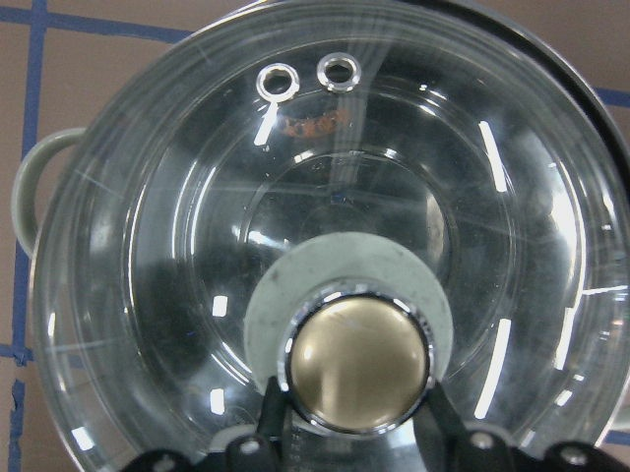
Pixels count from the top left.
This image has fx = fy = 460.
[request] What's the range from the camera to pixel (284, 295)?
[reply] 0.145 meters
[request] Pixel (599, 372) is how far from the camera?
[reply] 0.189 meters
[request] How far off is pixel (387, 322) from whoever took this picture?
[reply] 0.127 meters
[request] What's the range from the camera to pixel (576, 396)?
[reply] 0.192 meters
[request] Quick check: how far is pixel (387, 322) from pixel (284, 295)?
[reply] 0.035 meters
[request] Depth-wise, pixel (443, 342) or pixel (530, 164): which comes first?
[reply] pixel (443, 342)
